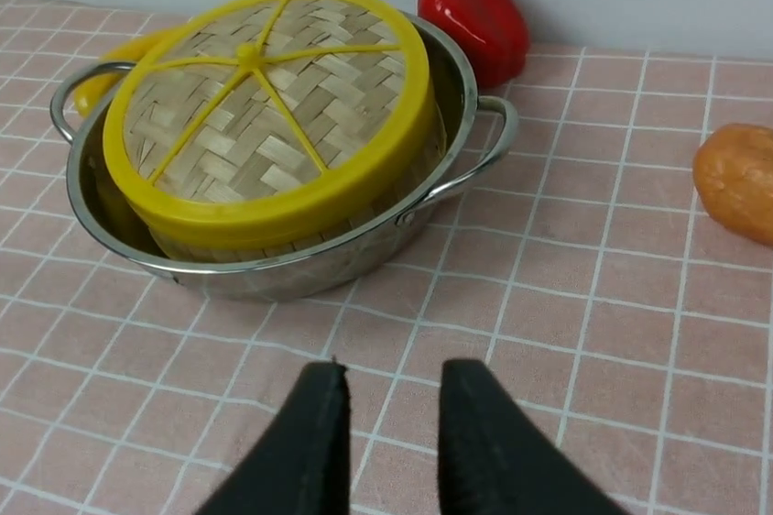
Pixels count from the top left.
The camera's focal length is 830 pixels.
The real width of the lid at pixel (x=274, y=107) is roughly 0.21 m.
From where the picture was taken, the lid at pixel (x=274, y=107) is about 0.51 m away.
